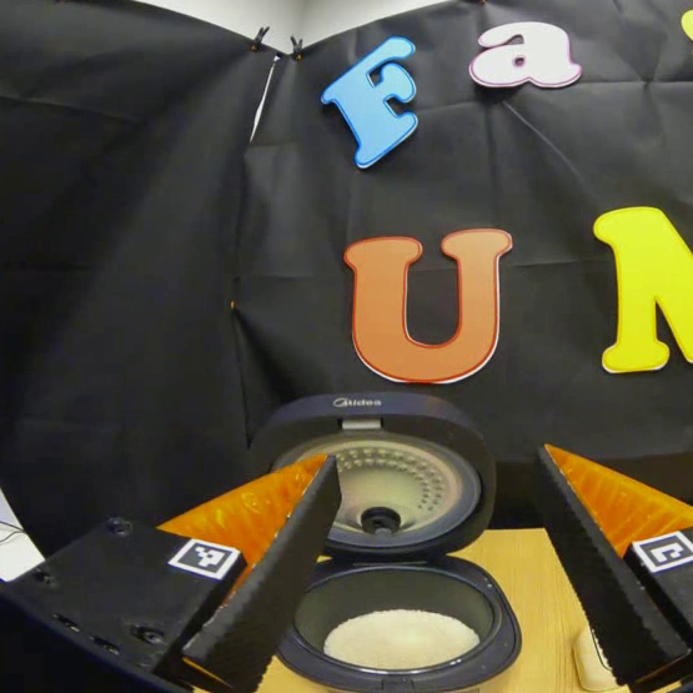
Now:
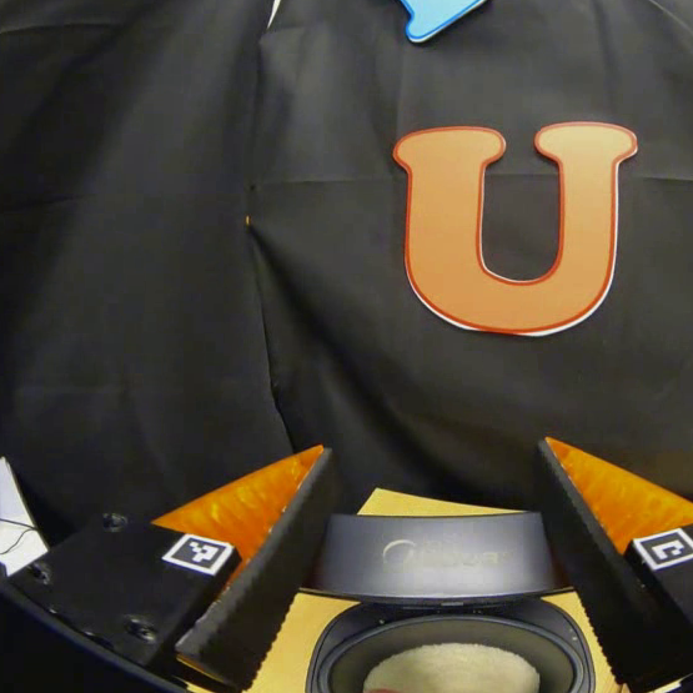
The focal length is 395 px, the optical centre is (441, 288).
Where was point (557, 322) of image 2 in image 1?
[460, 373]
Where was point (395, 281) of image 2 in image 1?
[344, 350]
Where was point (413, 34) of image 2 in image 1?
[360, 161]
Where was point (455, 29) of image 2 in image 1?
[389, 158]
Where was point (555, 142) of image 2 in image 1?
[455, 246]
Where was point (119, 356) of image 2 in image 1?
[124, 399]
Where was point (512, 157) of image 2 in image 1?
[426, 258]
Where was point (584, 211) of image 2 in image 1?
[476, 292]
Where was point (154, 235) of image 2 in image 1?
[160, 306]
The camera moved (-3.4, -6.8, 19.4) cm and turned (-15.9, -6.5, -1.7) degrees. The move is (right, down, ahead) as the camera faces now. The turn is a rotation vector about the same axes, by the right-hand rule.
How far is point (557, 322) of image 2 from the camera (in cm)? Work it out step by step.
In image 1: (460, 373)
Lens distortion: too large to triangulate
Depth ≈ 46.2 cm
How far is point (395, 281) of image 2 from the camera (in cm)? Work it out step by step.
In image 1: (344, 350)
Lens distortion: too large to triangulate
Depth ≈ 54.3 cm
